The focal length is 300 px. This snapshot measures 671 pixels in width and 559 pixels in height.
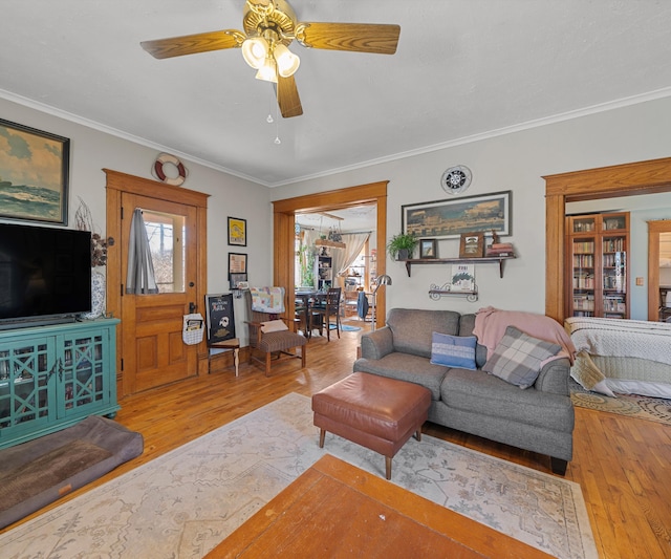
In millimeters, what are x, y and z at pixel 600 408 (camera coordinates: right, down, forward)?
(2535, 1235, 2830)

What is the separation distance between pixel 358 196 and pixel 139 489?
11.4 feet

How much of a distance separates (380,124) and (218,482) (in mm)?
3182

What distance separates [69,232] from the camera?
2.58 meters

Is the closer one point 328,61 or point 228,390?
point 328,61

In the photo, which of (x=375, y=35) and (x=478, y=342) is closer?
(x=375, y=35)

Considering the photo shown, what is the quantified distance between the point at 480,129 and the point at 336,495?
10.8 ft

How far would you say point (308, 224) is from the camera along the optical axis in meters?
8.72

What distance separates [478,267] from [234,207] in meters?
3.31

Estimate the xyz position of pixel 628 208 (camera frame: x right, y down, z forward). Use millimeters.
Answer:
(5081, -1236, 5125)

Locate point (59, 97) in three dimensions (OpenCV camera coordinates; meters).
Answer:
(-2.27, -1.50, 2.43)

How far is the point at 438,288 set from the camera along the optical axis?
3.31 m

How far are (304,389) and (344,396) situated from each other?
4.50ft

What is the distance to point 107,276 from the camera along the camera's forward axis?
2998 mm

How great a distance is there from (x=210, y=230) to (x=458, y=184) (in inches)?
123

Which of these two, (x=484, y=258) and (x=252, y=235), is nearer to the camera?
(x=484, y=258)

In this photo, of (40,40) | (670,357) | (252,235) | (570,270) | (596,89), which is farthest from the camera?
(570,270)

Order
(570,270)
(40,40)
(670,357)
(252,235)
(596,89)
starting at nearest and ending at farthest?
1. (40,40)
2. (596,89)
3. (670,357)
4. (252,235)
5. (570,270)

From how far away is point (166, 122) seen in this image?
2.83 metres

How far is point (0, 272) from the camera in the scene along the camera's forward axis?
7.36ft

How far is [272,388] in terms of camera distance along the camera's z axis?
3.38 metres

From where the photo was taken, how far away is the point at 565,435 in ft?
6.21

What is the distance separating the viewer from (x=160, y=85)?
2.27 metres
